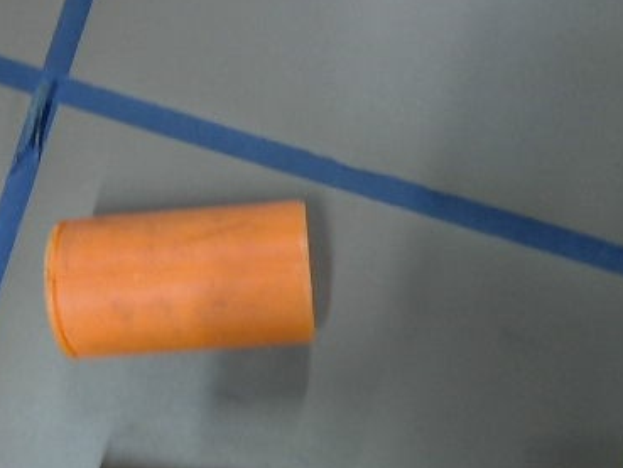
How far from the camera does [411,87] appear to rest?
27.0cm

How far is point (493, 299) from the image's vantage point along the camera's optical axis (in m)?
0.262

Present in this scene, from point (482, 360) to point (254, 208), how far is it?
91 mm

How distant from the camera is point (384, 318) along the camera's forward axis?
10.25 inches

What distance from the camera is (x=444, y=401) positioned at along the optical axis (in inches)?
10.24

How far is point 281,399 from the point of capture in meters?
0.259

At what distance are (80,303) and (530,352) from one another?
14.9cm

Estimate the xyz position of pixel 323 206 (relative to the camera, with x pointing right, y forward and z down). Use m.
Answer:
(0.004, 0.265, -0.009)

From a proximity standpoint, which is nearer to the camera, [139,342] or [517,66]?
[139,342]

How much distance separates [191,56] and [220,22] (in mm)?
15

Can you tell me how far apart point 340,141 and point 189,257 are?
65 millimetres

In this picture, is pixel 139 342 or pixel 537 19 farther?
pixel 537 19

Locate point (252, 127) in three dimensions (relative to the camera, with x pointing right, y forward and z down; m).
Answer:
(-0.020, 0.269, -0.036)

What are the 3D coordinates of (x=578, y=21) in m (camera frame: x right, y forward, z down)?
(0.089, 0.272, -0.071)

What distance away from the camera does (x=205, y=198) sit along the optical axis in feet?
0.872

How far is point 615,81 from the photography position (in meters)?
0.269

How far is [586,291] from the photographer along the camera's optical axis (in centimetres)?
26.2

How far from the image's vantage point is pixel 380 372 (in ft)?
0.852

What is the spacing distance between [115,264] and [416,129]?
10.9cm

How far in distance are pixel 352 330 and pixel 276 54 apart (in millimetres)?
97
